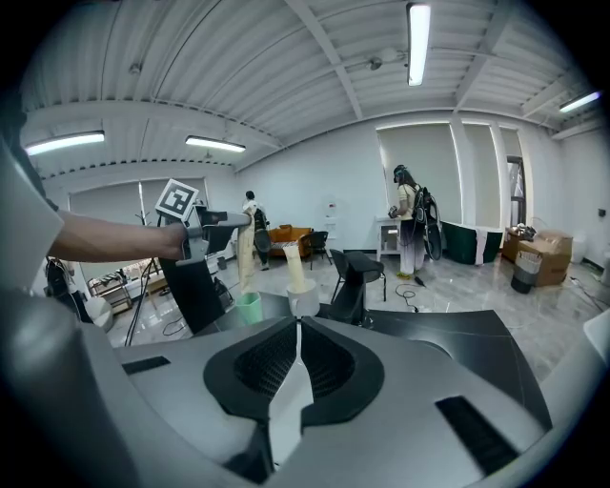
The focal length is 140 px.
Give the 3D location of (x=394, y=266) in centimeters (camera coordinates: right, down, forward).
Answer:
(151.1, 36.4, 214.3)

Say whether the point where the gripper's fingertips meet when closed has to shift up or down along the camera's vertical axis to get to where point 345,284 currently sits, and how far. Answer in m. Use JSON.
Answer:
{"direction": "down", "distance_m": 0.039}

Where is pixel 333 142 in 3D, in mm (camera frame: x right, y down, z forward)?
(646, -2176, 2671)

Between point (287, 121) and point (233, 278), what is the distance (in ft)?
10.893

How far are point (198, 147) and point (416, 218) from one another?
165.28 inches

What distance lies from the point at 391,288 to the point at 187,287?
2.224 meters

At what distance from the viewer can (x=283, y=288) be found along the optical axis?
211.0 cm

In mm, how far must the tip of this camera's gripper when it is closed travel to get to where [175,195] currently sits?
289

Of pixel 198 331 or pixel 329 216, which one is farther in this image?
pixel 329 216

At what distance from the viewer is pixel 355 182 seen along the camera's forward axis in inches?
107.03

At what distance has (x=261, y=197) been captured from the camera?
3.884 metres

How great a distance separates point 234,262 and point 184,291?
2850mm

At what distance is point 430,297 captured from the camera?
1.237 metres

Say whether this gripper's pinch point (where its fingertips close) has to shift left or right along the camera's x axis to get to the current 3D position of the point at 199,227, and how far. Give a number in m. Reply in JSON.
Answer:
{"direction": "left", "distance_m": 0.187}

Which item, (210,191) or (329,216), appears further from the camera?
(210,191)

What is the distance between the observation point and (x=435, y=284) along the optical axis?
4.636ft

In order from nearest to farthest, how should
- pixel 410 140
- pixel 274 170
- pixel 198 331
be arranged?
1. pixel 198 331
2. pixel 410 140
3. pixel 274 170

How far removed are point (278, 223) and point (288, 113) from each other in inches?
100.33

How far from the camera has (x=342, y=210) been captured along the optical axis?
117.40 inches

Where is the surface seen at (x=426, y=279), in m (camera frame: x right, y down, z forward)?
(1.661, 0.475, 1.560)

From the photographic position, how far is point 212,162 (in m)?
3.334

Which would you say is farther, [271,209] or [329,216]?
[271,209]

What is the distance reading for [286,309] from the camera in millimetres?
454

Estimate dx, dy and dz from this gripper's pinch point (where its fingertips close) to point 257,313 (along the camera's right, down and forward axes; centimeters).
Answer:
(-11.1, 12.7, 24.2)

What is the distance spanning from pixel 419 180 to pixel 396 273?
1.864 metres

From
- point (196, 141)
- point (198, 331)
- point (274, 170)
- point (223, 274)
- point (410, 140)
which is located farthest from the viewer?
point (274, 170)

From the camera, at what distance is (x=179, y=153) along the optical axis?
2355 millimetres
